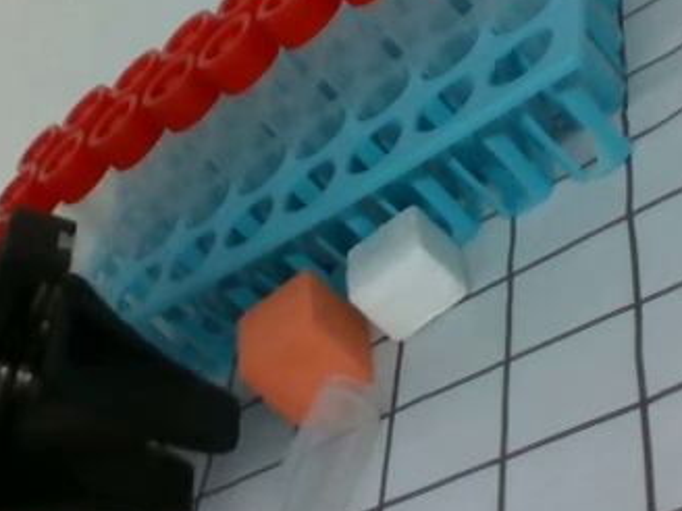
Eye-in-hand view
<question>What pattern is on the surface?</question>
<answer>A grid of dark lines on white</answer>
<question>Which of these is closer to the viewer: point (364, 312) or point (543, 414)?</question>
<answer>Point (543, 414).</answer>
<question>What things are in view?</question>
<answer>Blue rack, red-capped tubes, two blocks, a clear tube, black gripper</answer>
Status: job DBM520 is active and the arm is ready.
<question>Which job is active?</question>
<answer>DBM520</answer>
<question>With point (175, 391) as zero, what's the depth of point (400, 50) (inches)?</question>
<answer>Approximately 2.5 inches.</answer>
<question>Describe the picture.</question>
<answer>A black gripper is near an orange block, a white block and a clear tube on a gridded white surface, beside a blue rack of red-capped tubes.</answer>
